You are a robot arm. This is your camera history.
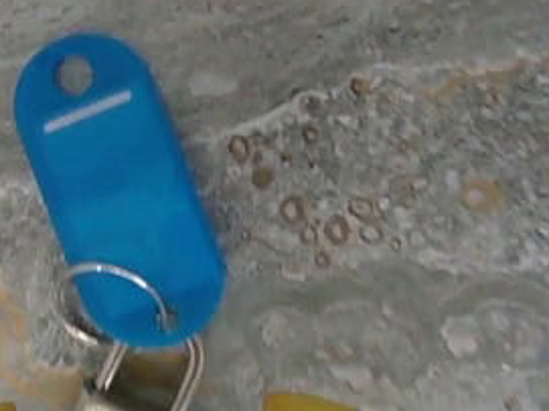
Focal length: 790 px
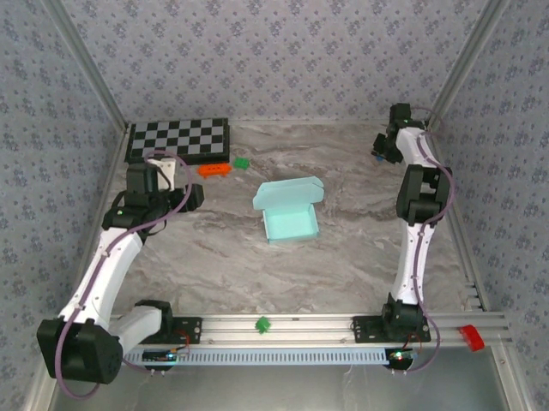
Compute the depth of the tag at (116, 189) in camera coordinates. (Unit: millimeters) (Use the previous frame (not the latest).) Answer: 115 millimetres
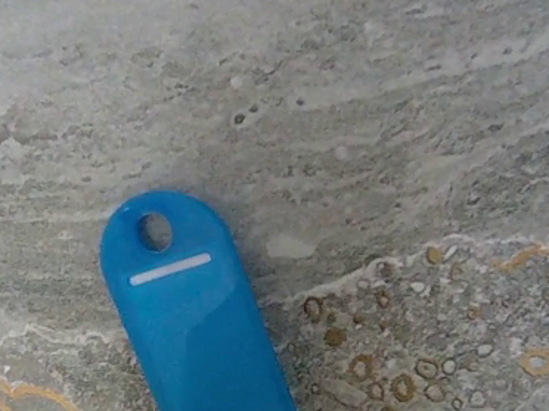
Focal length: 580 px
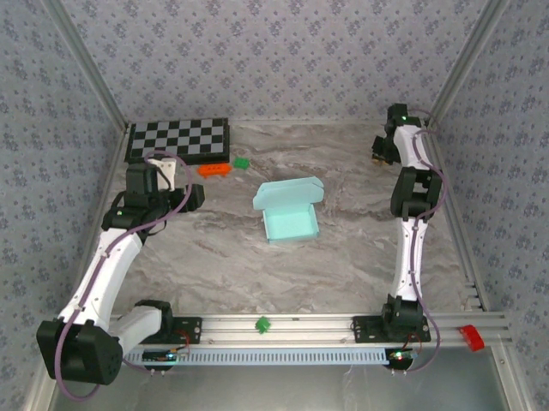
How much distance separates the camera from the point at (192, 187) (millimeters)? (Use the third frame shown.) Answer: 88 millimetres
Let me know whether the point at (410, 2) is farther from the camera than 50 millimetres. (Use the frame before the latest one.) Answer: yes
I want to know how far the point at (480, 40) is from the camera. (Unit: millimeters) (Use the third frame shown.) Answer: 84 millimetres
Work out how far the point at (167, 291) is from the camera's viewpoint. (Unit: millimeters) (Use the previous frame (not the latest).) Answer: 85 millimetres
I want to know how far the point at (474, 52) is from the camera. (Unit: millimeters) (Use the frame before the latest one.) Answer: 85 millimetres
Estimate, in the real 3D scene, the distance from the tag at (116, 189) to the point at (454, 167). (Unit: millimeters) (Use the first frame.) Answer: 50 millimetres
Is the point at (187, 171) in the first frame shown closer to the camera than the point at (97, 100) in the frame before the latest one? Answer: no
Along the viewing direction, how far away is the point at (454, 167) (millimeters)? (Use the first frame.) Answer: 122 millimetres
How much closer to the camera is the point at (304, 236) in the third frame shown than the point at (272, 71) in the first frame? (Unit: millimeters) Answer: 31 millimetres
